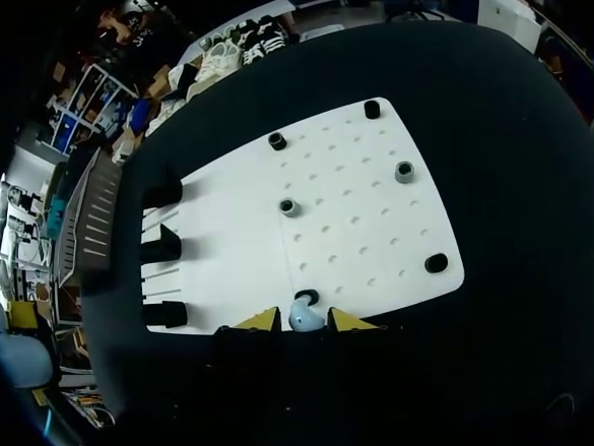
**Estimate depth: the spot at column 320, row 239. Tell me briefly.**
Roughly 138 millimeters from the viewpoint.

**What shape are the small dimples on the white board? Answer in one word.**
Round

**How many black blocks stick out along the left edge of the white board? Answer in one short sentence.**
There are three black blocks along the left edge.

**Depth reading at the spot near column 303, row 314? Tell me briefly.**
That's 98 millimeters.

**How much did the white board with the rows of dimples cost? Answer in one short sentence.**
The photo can't show what the board cost.

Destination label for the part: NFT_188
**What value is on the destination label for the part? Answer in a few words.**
NFT_188

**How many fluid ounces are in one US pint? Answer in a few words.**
16 fluid ounces

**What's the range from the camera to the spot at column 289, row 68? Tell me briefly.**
Somewhere near 214 millimeters.

